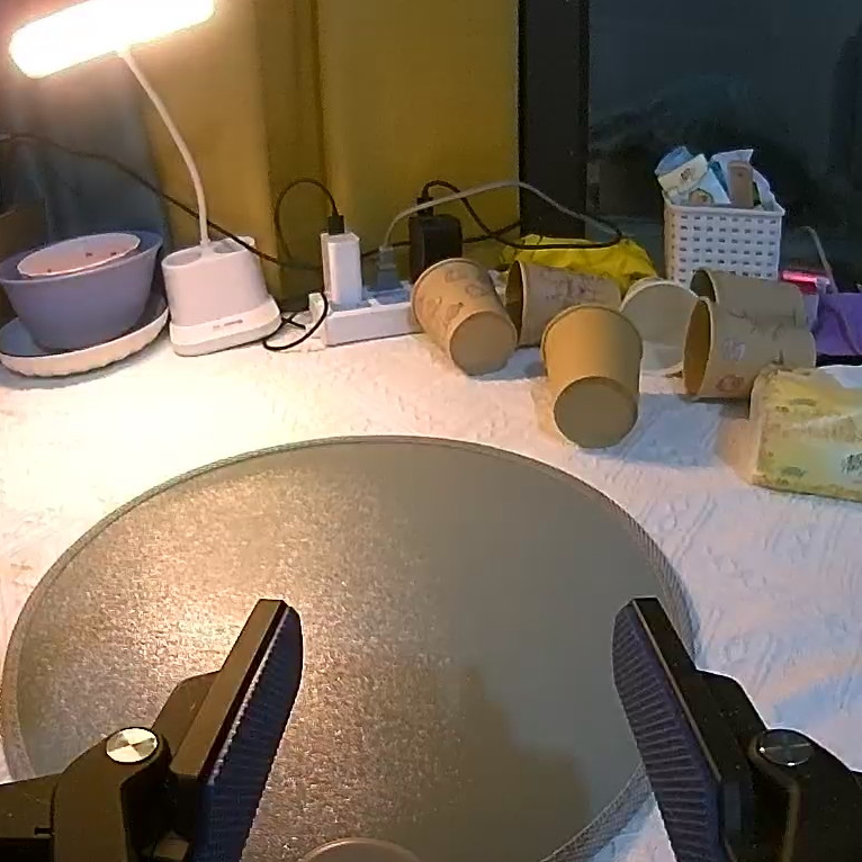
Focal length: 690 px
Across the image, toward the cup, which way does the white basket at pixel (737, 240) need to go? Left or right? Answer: Left
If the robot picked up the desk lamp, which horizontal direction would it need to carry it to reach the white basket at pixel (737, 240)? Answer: Right
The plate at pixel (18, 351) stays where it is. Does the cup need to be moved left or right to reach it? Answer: Left
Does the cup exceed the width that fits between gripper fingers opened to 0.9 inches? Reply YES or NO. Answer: YES
